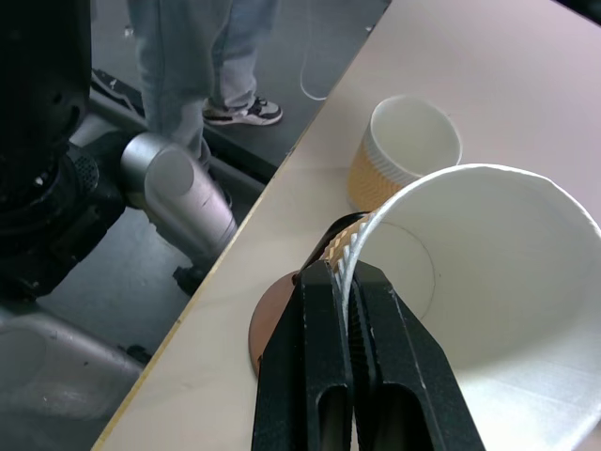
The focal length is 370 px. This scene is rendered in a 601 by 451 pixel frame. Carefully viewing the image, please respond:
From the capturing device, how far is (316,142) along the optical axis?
356mm

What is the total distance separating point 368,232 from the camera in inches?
3.16

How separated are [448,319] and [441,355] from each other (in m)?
0.084

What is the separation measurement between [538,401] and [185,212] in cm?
43.2

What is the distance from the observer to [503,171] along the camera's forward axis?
8.2cm

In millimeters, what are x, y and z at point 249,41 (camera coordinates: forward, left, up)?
(862, 105, 428)

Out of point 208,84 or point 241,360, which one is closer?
point 241,360

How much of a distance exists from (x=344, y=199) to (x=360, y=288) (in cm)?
26.5

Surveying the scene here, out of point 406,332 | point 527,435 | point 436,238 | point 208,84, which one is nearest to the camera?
point 406,332

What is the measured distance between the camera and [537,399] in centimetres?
9.8

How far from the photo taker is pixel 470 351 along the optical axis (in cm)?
12.3

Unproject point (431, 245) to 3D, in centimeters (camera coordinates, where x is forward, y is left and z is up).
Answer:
(14.3, -5.2, -0.7)

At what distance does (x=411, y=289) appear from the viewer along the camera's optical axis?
0.494 feet

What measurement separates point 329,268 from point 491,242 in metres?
0.061

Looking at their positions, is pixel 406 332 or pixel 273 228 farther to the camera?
pixel 273 228

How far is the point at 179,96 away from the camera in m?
0.824

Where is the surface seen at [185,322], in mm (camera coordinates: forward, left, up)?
(268, 78, -68)

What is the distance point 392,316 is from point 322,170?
0.929 feet

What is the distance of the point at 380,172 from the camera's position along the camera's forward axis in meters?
0.269

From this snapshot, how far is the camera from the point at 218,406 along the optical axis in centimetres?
25.1

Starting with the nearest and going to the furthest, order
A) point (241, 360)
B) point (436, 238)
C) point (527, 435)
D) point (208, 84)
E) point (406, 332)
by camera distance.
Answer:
point (406, 332) < point (527, 435) < point (436, 238) < point (241, 360) < point (208, 84)

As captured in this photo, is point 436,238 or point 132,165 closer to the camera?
point 436,238

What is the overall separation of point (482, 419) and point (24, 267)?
0.376 meters
